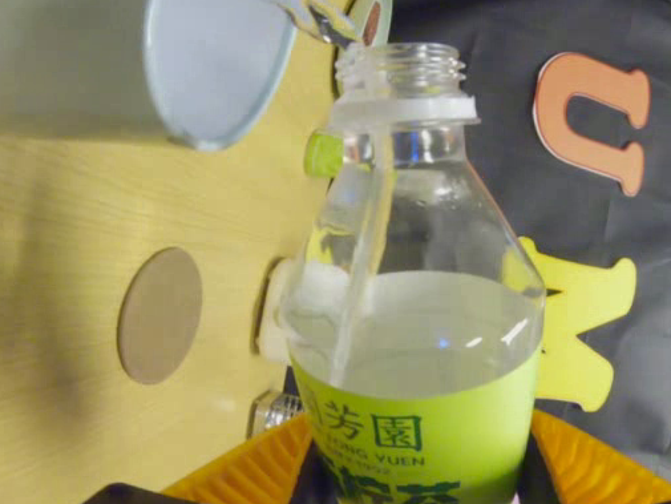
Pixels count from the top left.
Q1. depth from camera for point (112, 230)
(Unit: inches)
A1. I'd say 9.1 inches.

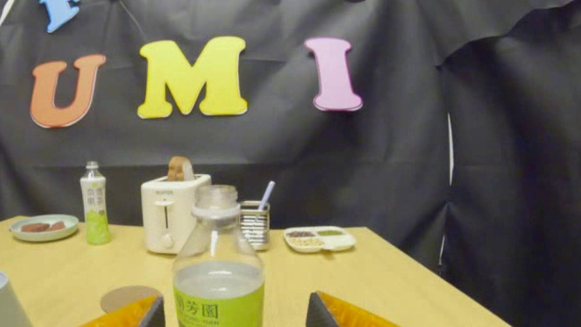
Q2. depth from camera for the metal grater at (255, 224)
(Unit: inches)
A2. I'd say 23.4 inches.

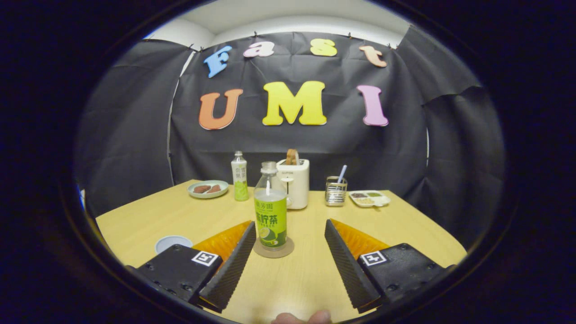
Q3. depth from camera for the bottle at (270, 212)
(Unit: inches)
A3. I'd say 9.7 inches.

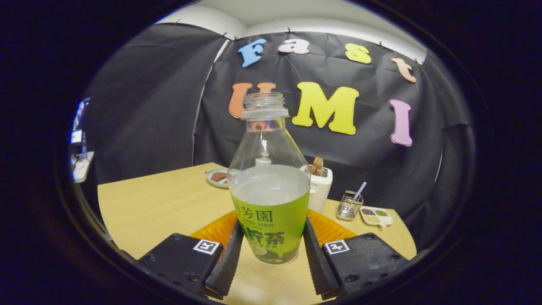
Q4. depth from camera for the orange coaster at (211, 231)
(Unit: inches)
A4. I'd say 3.4 inches.

